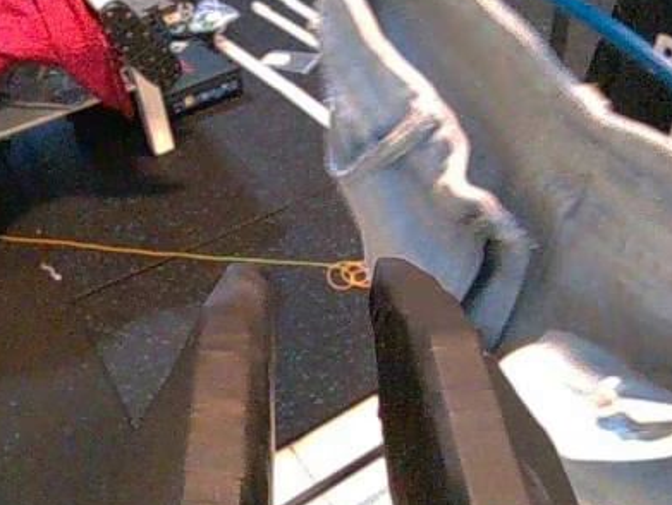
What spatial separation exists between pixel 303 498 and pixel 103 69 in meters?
0.757

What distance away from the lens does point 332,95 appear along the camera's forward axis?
0.789ft

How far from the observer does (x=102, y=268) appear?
1272 millimetres

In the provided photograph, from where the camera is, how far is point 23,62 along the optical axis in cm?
109.5

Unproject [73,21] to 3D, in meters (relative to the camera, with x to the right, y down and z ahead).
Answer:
(-0.442, -0.388, 1.110)

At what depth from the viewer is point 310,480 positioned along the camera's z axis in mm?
986

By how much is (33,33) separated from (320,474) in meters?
0.835

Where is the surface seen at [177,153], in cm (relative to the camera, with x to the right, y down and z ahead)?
(-35.7, -22.2, 153.7)

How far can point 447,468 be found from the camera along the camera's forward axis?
0.217ft

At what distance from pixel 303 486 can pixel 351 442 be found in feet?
0.317

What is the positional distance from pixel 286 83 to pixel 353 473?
3.502 feet

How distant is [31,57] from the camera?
109.1 centimetres

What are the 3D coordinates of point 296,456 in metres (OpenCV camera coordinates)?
(-0.058, 0.287, 1.011)

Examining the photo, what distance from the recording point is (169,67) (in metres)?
1.140

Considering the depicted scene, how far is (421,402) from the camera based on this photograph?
0.073 meters

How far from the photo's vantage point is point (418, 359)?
0.077 meters

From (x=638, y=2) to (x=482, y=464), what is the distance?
1.908 feet

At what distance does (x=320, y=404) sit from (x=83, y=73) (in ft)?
2.203
